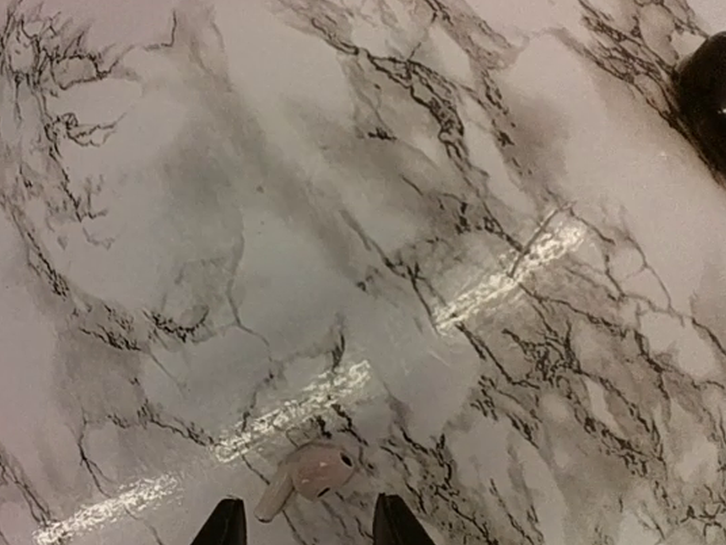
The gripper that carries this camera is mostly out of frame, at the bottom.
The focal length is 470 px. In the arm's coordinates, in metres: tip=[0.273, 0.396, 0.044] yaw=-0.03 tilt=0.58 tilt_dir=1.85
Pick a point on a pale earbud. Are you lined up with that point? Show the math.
Pale earbud: pixel (320, 468)
Spot straight below the gripper: (334, 475)
Error right in the image ≈ -0.004 m
Error up in the image ≈ 0.002 m
Image right, in the arm's axes = (cos(yaw), sin(yaw)) = (cos(-0.03), sin(-0.03)) = (1.000, -0.030)
Image up, in the arm's axes = (-sin(yaw), cos(yaw)) = (0.030, 1.000)
Move = error right × image right + error up × image up = -0.004 × (1.000, -0.030) + 0.002 × (0.030, 1.000) = (-0.004, 0.002) m
New position = tip + move = (0.273, 0.396) + (-0.004, 0.002) = (0.269, 0.398) m
Distance to move = √((-0.004)² + 0.002²) = 0.004 m
Lined up (within 0.02 m)? 0.004 < 0.02, so yes
